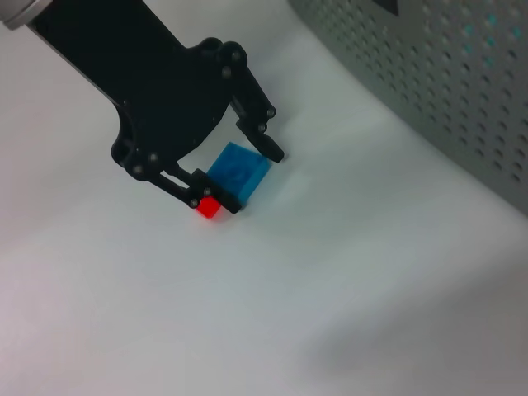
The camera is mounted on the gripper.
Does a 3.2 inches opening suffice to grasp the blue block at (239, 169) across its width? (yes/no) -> yes
